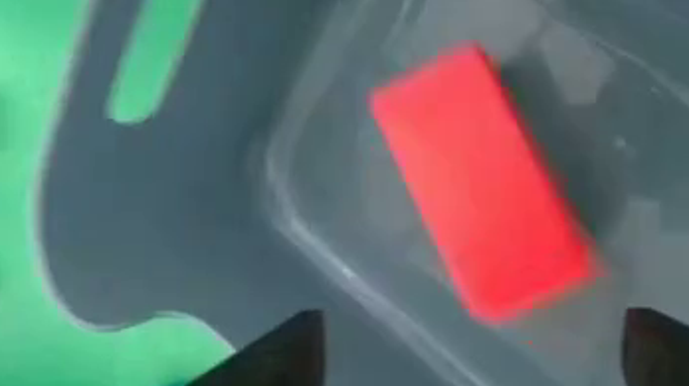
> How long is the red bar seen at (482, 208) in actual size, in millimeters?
63
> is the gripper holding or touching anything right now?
no, the gripper's fingers are apart with nothing held between them.
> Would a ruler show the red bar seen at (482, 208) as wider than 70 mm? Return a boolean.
False
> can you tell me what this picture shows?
a red rectangular block sits on a clear, see-through surface with a raised edge, next to a dark grey piece with a slot in it, all over a green surface, with two dark gripper fingers at the bottom.
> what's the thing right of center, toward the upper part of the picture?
a red rectangular block
